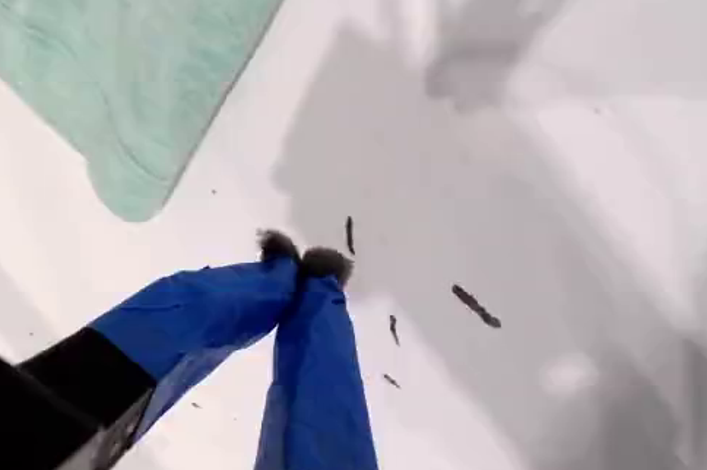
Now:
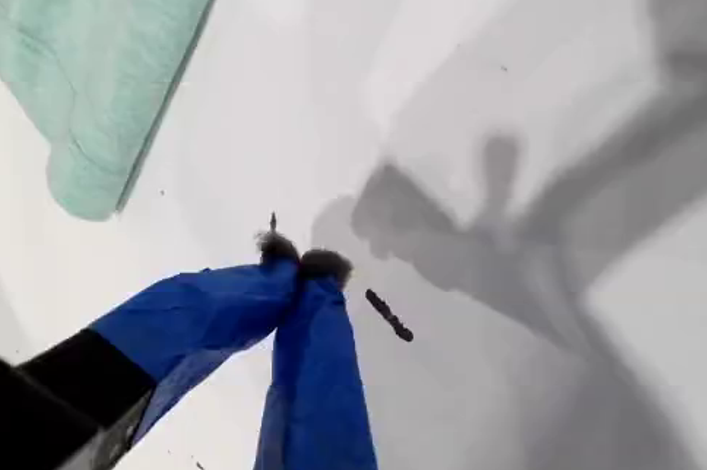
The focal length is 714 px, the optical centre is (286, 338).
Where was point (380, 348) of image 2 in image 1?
[458, 325]
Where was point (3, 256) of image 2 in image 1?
[21, 250]
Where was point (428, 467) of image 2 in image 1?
[506, 419]
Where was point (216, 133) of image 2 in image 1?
[277, 138]
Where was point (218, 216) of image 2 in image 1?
[282, 214]
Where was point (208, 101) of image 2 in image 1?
[266, 108]
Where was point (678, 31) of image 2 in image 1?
out of view
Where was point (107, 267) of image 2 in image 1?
[153, 261]
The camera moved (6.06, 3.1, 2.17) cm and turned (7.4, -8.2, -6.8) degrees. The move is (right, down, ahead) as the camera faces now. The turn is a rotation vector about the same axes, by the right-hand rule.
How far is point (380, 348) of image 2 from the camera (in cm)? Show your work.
Match in image 1: (458, 325)
Lens distortion: small
Without the rotation = (458, 325) rotated by (-7.4, 8.2, 6.8) degrees = (567, 447)
Disparity in x = 567 - 380 = 187 px
Pixels from centre = 567 - 286 = 281 px
Depth = (focal length * move right - pixels from centre * move ahead) / disparity = (714 * 6.06 - 281 * 2.17) / 187 = (4326.84 - 609.77) / 187 = 3717.07 / 187 = 19.9 cm
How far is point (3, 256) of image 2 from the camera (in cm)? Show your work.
Match in image 1: (21, 250)
Lens distortion: small
Without the rotation = (21, 250) rotated by (-7.4, 8.2, 6.8) degrees = (140, 321)
Disparity in x = 140 - 3 = 137 px
Pixels from centre = 140 - 286 = -146 px
Depth = (focal length * move right - pixels from centre * move ahead) / disparity = (714 * 6.06 - (-146) * 2.17) / 137 = (4326.84 - (-316.82)) / 137 = 4643.66 / 137 = 33.9 cm
